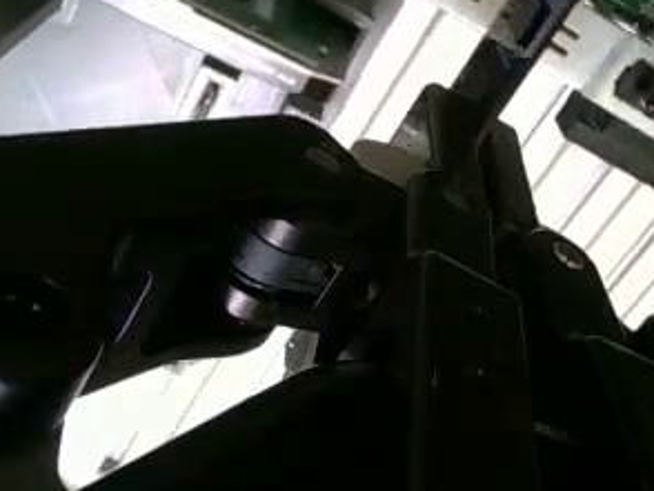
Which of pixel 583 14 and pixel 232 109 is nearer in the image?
pixel 583 14

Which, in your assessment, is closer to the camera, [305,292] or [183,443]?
[183,443]

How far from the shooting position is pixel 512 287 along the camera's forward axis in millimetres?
117

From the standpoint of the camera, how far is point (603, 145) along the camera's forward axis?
224 millimetres

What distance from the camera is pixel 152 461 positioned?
7.2cm

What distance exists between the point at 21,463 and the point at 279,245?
0.132ft

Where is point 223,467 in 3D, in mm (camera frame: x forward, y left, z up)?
(73, 8, -18)

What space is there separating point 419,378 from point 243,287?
0.033 meters

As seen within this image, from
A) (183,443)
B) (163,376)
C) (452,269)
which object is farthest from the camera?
(163,376)

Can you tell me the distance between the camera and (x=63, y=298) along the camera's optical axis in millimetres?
77

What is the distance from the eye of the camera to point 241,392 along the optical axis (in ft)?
1.492

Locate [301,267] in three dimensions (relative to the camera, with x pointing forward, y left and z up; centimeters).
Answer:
(10.7, 0.3, -0.3)

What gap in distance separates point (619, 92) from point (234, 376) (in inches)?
11.99

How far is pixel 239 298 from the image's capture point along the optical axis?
0.106 meters

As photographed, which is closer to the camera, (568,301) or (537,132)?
(568,301)

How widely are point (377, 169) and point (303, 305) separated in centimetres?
2.6

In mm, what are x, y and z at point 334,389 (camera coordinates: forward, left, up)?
(85, -1, -14)

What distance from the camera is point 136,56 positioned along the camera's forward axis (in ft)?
1.160

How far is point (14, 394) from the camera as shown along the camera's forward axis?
7.0cm

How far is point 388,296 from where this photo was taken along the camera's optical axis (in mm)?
99

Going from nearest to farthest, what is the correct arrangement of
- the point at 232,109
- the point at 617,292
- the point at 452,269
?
the point at 452,269 → the point at 232,109 → the point at 617,292

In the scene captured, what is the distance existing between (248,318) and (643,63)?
0.114 metres

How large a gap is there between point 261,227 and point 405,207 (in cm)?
2.2
